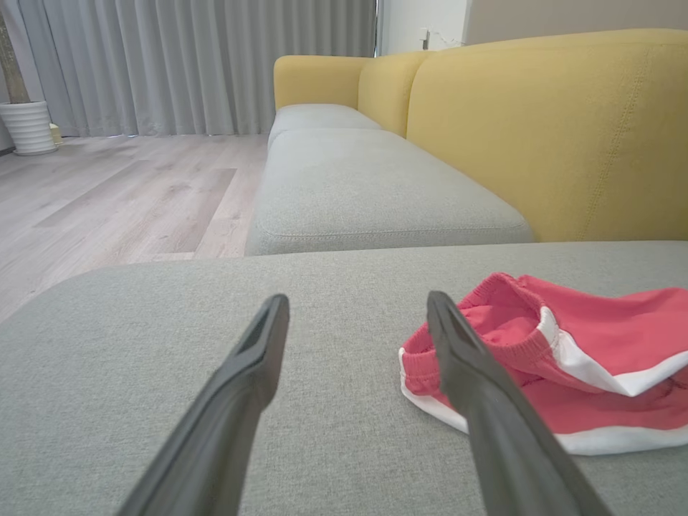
Between the spot at pixel column 230, row 459 and the spot at pixel column 385, row 38, the one lying at greater depth is the spot at pixel column 385, row 38.
The real-world distance between the spot at pixel column 181, row 68 and the spot at pixel column 242, row 237 is approximately 2.73 m.
When the spot at pixel column 242, row 237 and the spot at pixel column 43, row 411 are compared by distance to the camera, the closer is the spot at pixel column 43, row 411.
In this image, the depth of the spot at pixel column 216, row 61 is roughly 3.29 m.
